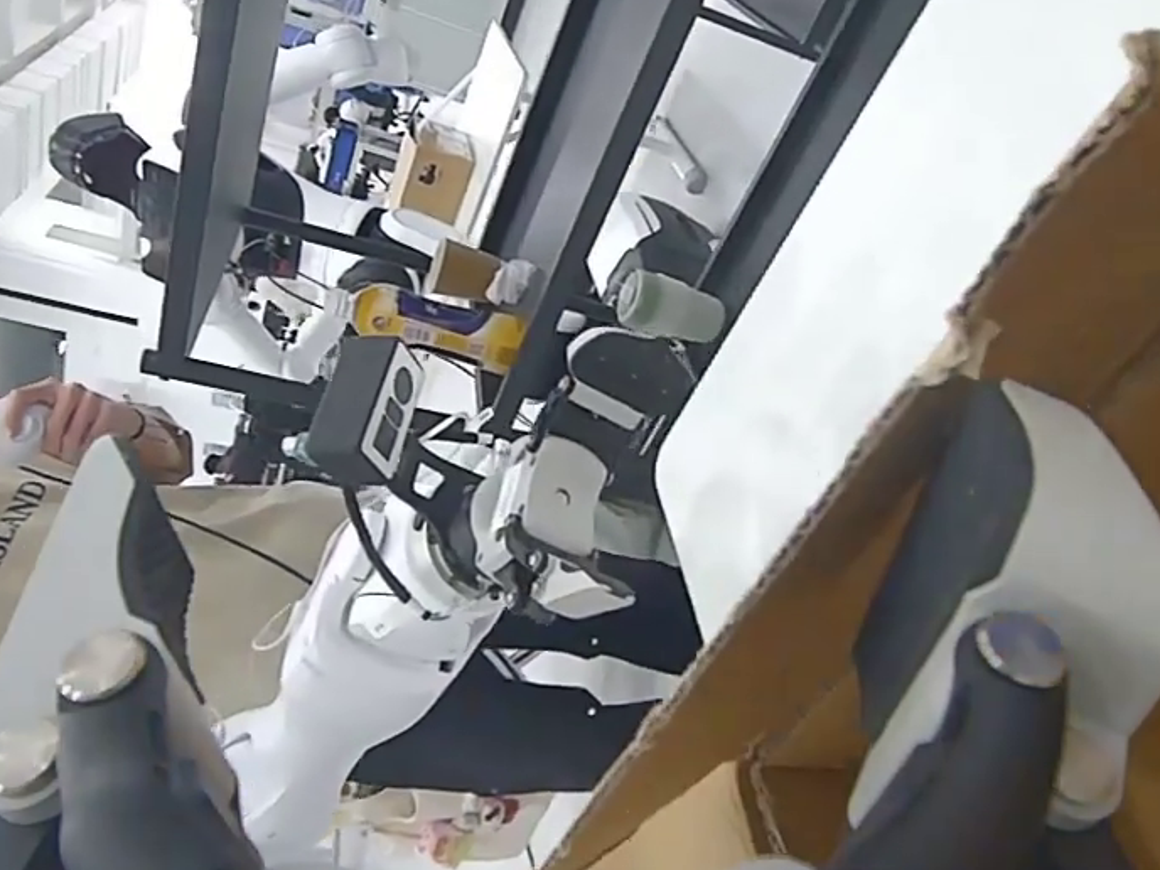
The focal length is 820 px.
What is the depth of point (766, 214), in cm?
109.7
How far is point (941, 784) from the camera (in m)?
0.07
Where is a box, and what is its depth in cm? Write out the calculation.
Pixel: (434, 171)
Endpoints: (419, 212), (447, 130)
Size in pixels = sqrt((447 - 419)^2 + (212 - 130)^2) = 87 px
True size: about 18.4 cm
Depth = focal length * true size / size in pixels = 820 * 18.4 / 87 = 173.4 cm
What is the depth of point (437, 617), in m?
0.47
